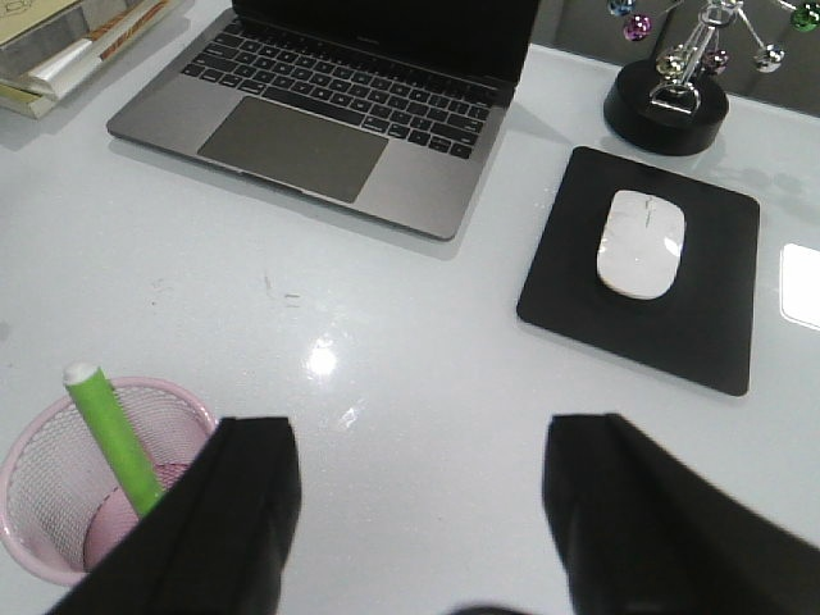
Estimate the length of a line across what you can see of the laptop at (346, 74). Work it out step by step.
Physical span ≈ 29.8 cm
Edge pixels: (205, 29), (500, 123)
Apparent span = √((500 − 205)² + (123 − 29)²) = 310 px
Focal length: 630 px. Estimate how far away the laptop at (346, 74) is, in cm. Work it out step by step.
Distance = focal length × physical span ÷ apparent span = 630 × 29.8 ÷ 310 = 60.6 cm
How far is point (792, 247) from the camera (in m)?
0.515
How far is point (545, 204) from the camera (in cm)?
52.2
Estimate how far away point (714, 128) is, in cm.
55.9
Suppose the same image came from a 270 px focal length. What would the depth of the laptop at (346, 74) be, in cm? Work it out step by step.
Distance = focal length × physical span ÷ apparent span = 270 × 29.8 ÷ 310 = 26.0 cm
